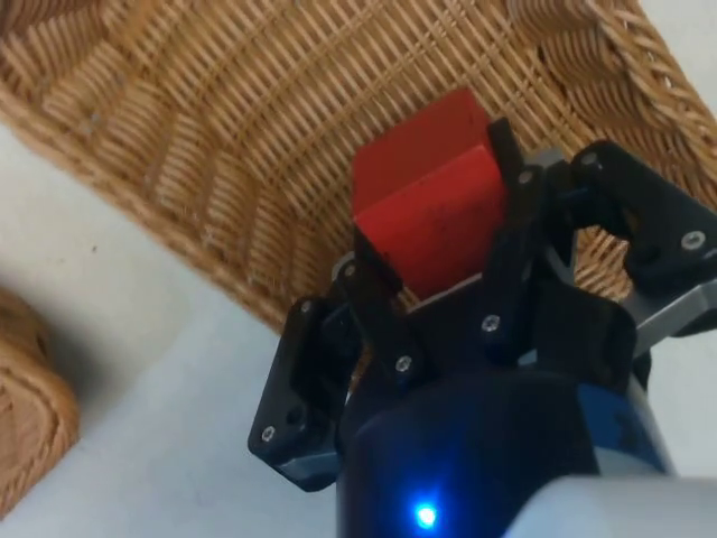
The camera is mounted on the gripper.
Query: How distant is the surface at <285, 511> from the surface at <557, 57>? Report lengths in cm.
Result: I'd say 34.0 cm.
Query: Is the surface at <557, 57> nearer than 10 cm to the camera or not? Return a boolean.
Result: False
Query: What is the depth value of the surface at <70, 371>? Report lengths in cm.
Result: Its depth is about 38.8 cm.
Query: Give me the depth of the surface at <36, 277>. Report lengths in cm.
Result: Maybe 35.1 cm.
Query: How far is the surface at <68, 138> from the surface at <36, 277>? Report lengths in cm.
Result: Around 13.2 cm, point to point.
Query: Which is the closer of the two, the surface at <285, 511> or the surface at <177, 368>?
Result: The surface at <177, 368>, I think.
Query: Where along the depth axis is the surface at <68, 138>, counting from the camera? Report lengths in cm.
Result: Roughly 24.5 cm.
